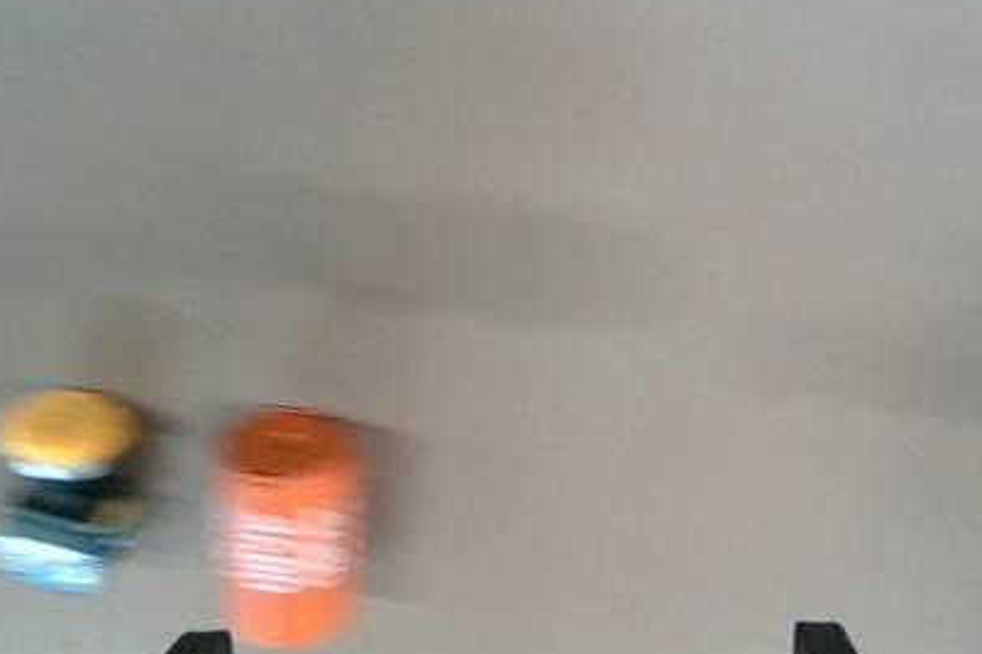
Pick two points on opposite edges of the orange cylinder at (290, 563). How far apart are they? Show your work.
Actual span ≈ 9.0 cm
Opposite edges: (290, 408), (290, 647)
Apparent span = 647 - 408 = 239 px
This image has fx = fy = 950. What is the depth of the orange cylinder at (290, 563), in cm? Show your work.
Distance = focal length · actual span / apparent span = 950 · 9.0 / 239 = 35.8 cm
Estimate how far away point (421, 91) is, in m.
0.301
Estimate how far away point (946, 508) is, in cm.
35.0
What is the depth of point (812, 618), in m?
0.379
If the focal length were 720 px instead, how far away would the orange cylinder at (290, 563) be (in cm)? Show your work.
Distance = focal length · actual span / apparent span = 720 · 9.0 / 239 = 27.1 cm
